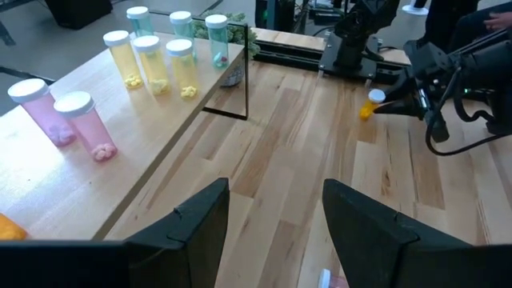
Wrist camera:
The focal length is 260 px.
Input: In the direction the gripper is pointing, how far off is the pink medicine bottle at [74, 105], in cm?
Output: Roughly 10.0 cm
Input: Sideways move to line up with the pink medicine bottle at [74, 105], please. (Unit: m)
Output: Left: 0.152 m
